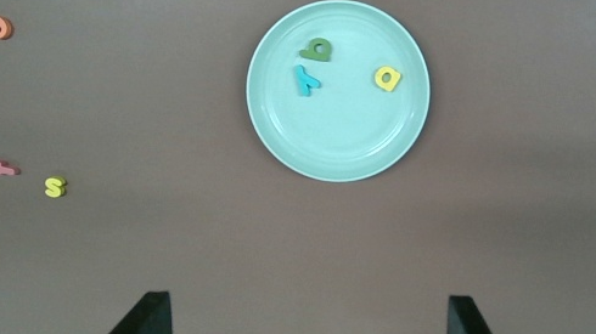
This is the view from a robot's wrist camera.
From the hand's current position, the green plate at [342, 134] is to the right.
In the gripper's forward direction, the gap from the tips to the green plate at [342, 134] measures 38 cm.
